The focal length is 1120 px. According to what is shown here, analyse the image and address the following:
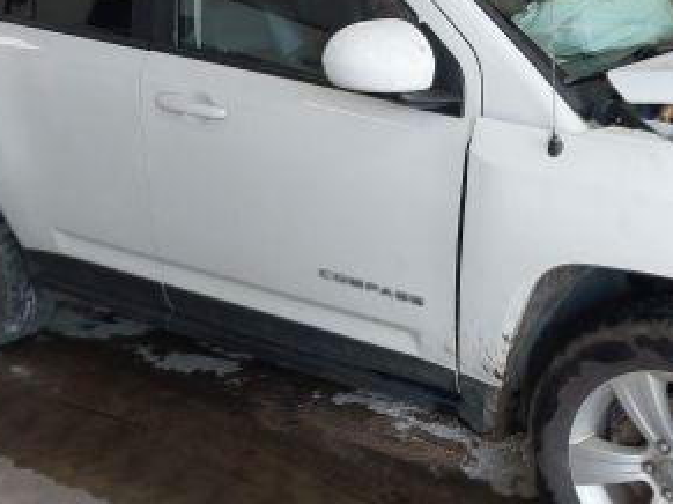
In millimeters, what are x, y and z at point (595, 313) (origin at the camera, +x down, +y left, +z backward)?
(148, -620, -2639)

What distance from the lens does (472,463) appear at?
343 centimetres

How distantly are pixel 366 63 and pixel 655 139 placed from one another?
682mm

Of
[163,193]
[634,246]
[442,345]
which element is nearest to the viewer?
[634,246]

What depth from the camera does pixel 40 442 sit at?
3772mm

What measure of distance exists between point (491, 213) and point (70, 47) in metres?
1.59

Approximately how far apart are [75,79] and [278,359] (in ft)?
3.51

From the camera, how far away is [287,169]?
3.02 meters

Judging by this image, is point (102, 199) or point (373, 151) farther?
point (102, 199)

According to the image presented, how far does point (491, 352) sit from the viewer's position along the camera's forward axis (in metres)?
2.77

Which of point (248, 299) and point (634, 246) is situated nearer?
point (634, 246)

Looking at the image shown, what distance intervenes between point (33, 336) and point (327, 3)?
2184mm

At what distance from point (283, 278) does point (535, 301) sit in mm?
813

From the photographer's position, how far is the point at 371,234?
9.52ft

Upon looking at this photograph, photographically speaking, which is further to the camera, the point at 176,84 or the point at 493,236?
the point at 176,84

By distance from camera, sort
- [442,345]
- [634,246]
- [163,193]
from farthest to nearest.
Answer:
[163,193] > [442,345] > [634,246]

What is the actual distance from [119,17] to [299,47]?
70 cm

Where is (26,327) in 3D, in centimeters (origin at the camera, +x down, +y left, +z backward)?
(27, 112, -431)

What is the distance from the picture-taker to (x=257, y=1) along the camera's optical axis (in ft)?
10.3

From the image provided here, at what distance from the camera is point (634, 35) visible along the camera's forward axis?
9.80 feet

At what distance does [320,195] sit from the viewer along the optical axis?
297 cm

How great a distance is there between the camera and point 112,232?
12.0 feet

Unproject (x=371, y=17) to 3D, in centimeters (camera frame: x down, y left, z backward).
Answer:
(-61, -9, -289)
